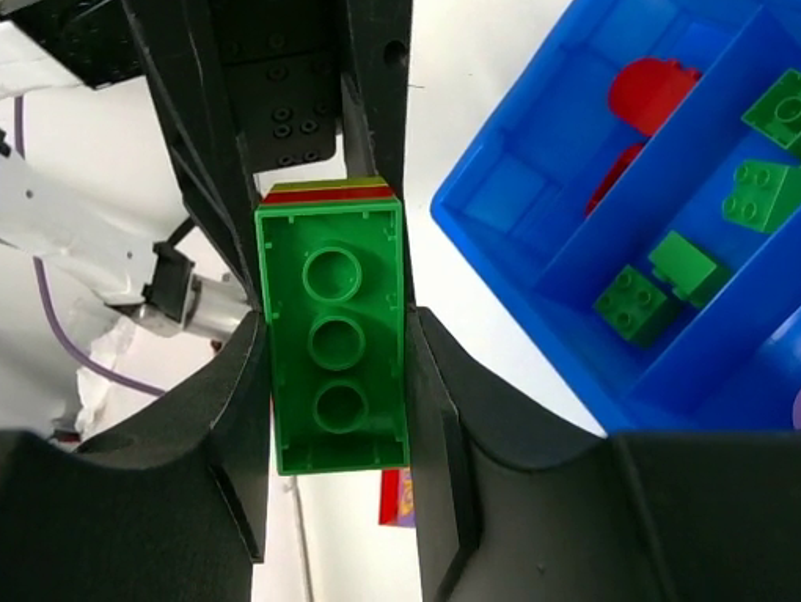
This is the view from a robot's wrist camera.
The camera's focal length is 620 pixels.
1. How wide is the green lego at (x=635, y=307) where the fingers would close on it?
3.6 cm, roughly.
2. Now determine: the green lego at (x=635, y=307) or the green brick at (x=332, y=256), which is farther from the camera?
the green lego
